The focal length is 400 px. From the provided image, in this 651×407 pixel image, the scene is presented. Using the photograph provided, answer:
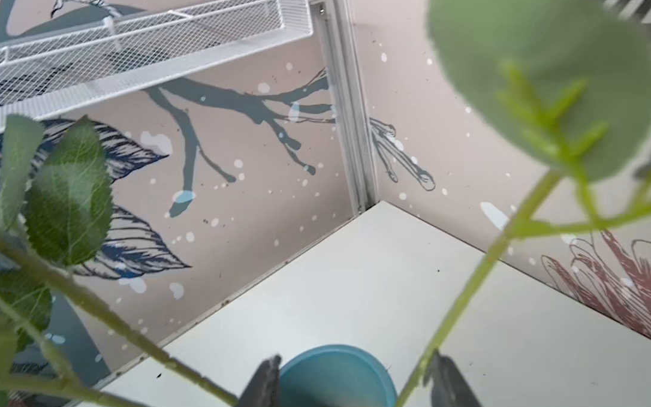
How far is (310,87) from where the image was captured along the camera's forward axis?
64.7 cm

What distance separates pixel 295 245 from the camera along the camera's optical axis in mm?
732

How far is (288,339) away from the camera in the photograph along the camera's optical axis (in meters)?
0.53

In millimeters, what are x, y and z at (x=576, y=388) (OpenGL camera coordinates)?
(245, -165, -399)

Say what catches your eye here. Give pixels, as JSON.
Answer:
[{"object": "thin green stem", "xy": [472, 285]}]

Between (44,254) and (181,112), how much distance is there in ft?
1.36

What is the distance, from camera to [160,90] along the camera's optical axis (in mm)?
529

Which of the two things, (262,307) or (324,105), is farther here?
(324,105)

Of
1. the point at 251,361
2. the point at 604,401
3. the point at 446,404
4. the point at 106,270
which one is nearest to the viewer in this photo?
the point at 446,404

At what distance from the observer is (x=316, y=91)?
0.65 meters

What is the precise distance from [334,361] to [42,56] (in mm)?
403

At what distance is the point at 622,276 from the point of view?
1.418 feet

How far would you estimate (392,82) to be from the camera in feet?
1.95

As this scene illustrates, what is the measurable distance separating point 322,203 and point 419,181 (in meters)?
0.18

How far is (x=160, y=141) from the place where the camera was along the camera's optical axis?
55.1 cm

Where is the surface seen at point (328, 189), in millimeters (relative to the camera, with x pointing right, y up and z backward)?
(7, 28, -733)

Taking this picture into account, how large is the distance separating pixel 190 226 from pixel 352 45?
14.07 inches

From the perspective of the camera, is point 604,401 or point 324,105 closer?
point 604,401
